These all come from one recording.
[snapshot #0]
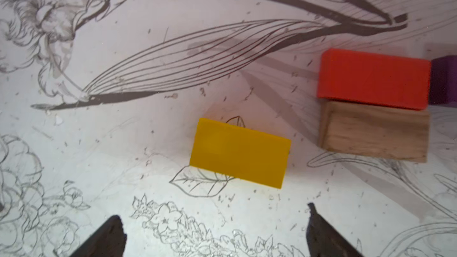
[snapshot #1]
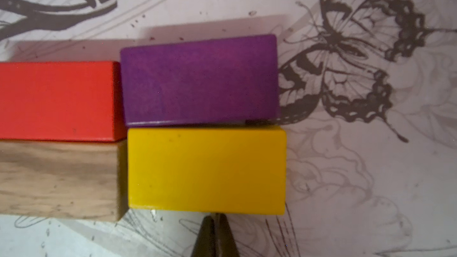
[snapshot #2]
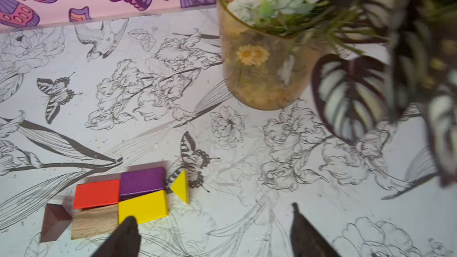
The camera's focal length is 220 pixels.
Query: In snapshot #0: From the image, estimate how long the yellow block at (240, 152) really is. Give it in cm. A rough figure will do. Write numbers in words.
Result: six centimetres
